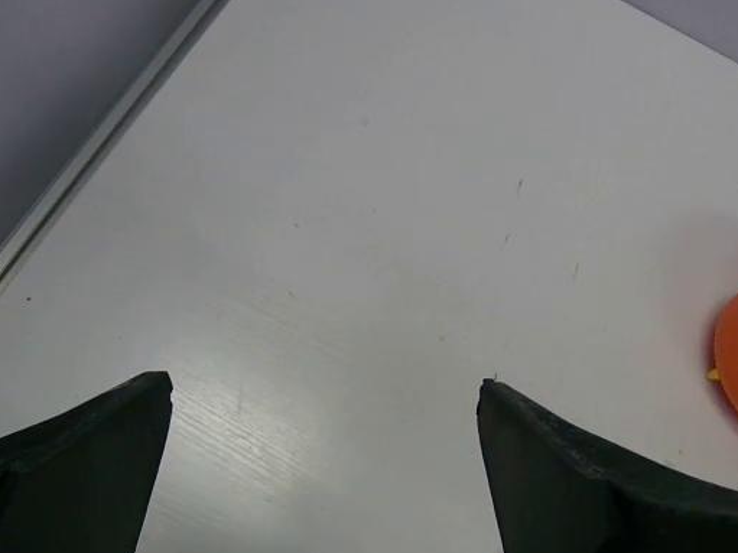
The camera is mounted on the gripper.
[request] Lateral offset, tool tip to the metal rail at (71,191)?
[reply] 7.9 inches left.
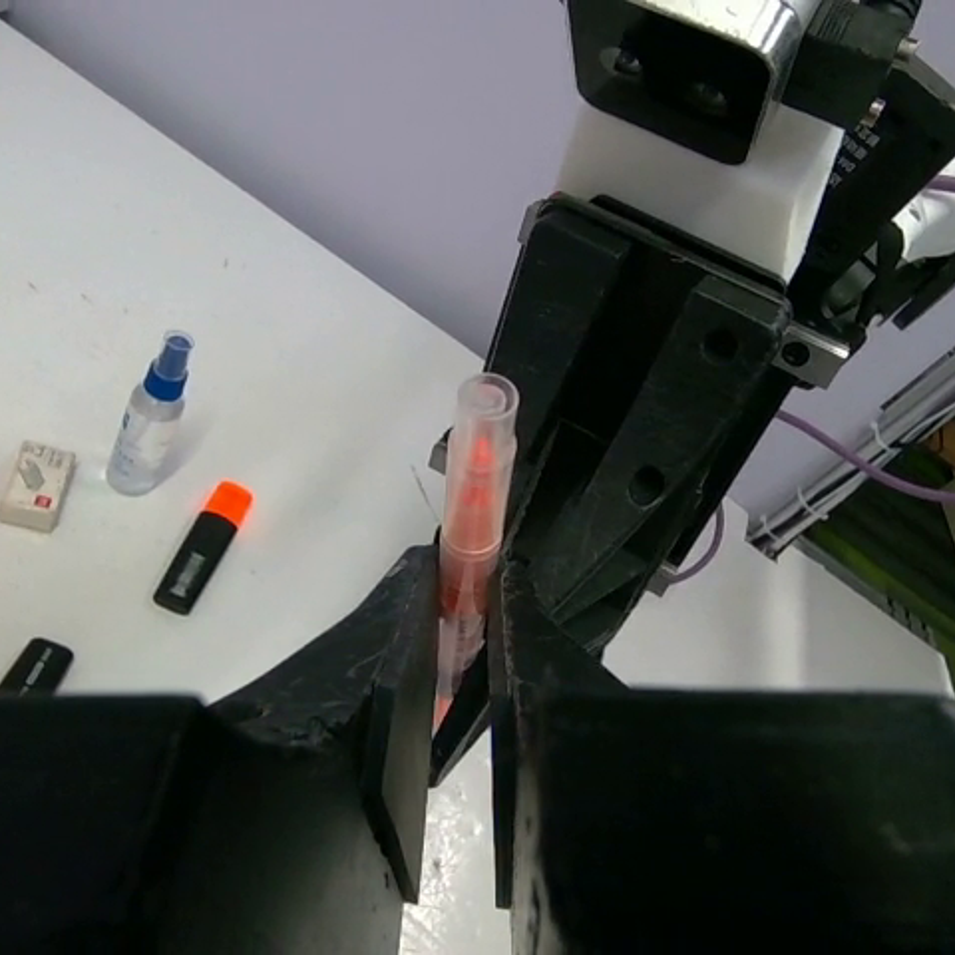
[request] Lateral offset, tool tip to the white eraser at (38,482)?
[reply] 10.7 inches left.
